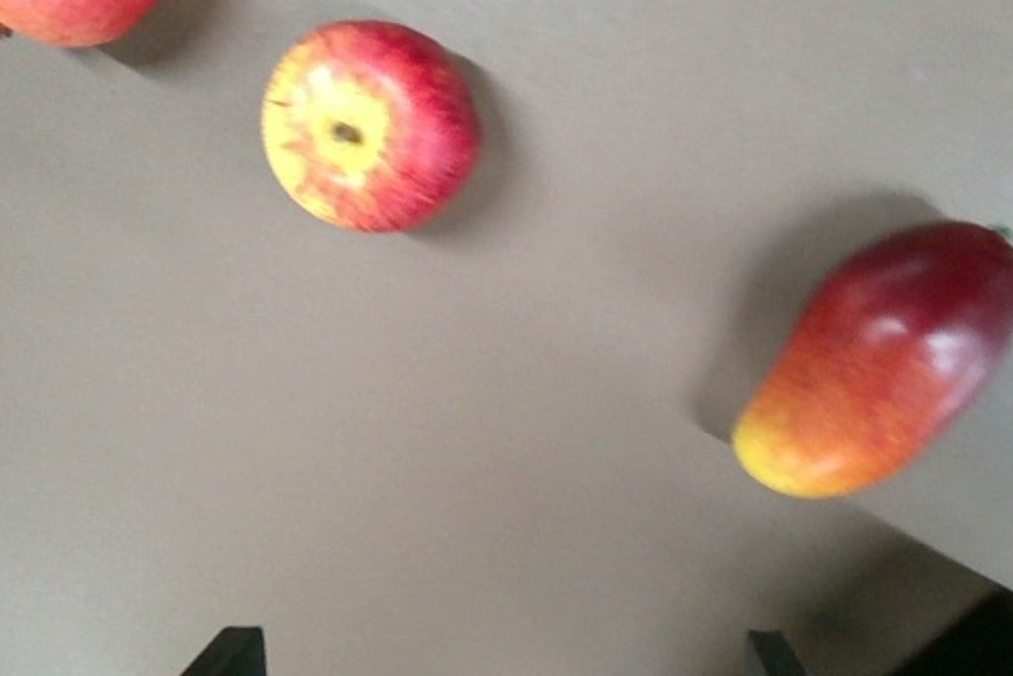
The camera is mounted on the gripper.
> Is the long red-yellow fruit at [898, 338]'s pixel column index in the image lower than the apple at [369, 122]'s?
no
> If a sheet were pulled sideways across the picture so it covered the apple before the long red-yellow fruit at [898, 338], which side would it come from, right or left?
left
> Which of the apple or the long red-yellow fruit at [898, 338] survives longer if the picture is cropped upward from its bottom?
the apple
